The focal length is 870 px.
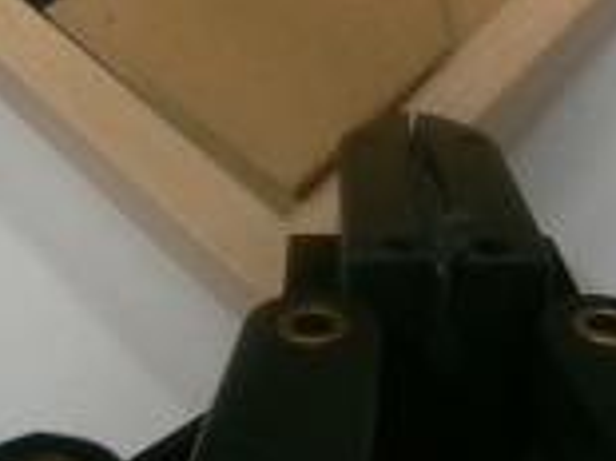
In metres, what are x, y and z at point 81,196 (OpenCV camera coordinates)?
(-0.038, -0.006, 0.146)

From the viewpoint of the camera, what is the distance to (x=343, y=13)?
0.120 m

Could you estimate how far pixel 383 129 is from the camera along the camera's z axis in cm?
9.4

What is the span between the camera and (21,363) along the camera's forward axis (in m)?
0.135

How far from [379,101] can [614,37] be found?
6.9 cm

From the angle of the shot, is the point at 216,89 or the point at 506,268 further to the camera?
the point at 216,89

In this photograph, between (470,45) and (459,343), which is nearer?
(459,343)

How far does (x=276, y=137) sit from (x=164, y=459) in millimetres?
51

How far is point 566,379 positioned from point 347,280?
2.0cm

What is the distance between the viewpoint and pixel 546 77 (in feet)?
0.425

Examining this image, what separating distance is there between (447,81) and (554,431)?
0.179 ft

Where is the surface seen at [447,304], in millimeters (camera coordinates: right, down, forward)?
(12, 6, 74)

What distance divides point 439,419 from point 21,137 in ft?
0.335

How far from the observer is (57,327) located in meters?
0.137

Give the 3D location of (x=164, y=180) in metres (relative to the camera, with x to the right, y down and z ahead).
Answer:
(-0.017, -0.006, 0.102)

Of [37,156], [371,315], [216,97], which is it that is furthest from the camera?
[37,156]

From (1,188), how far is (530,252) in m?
0.103

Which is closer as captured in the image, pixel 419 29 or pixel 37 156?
pixel 419 29

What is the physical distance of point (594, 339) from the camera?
0.227 ft

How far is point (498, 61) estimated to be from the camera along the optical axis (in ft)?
0.366

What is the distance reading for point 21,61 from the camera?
0.374ft

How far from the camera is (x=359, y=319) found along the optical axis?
0.071m

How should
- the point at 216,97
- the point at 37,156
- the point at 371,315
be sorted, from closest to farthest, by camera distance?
the point at 371,315 → the point at 216,97 → the point at 37,156
